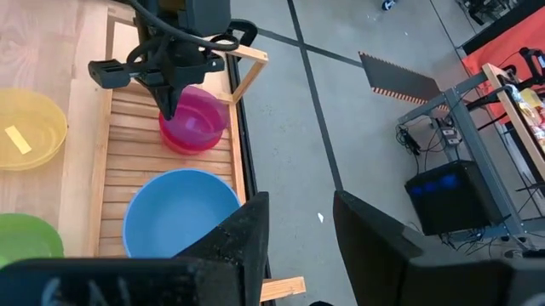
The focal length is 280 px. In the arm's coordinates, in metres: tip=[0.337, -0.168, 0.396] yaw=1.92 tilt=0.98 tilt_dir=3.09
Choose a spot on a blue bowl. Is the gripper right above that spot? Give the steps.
Blue bowl: pixel (184, 202)
Spot straight below the gripper: (147, 278)
Offset right in the image: about 0.020 m
Offset up in the image: about 0.100 m
Image right, in the arm's axes = (cos(yaw), sin(yaw)) = (cos(1.92), sin(1.92)) = (-0.342, 0.940)
Image up, in the arm's axes = (-sin(yaw), cos(yaw)) = (-0.940, -0.342)
Move = offset right * image right + offset up * image up = 0.020 * (-0.342, 0.940) + 0.100 * (-0.940, -0.342) = (-0.101, -0.015) m
Target = tip + move = (0.337, -0.168) + (-0.101, -0.015) = (0.236, -0.183) m
Length of the move = sqrt((-0.101)^2 + (-0.015)^2) = 0.102 m
Lined up (within 0.02 m)? 0.102 >= 0.02, so no
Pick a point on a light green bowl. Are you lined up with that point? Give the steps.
Light green bowl: pixel (31, 240)
Spot straight below the gripper: (147, 278)
Offset right in the image: about -0.155 m
Offset up in the image: about 0.038 m
Image right, in the arm's axes = (cos(yaw), sin(yaw)) = (cos(1.92), sin(1.92)) = (-0.342, 0.940)
Image up, in the arm's axes = (-sin(yaw), cos(yaw)) = (-0.940, -0.342)
Move = offset right * image right + offset up * image up = -0.155 * (-0.342, 0.940) + 0.038 * (-0.940, -0.342) = (0.017, -0.159) m
Target = tip + move = (0.337, -0.168) + (0.017, -0.159) = (0.354, -0.327) m
Length of the move = sqrt(0.017^2 + (-0.159)^2) = 0.160 m
Lined up (within 0.02 m)? 0.160 >= 0.02, so no
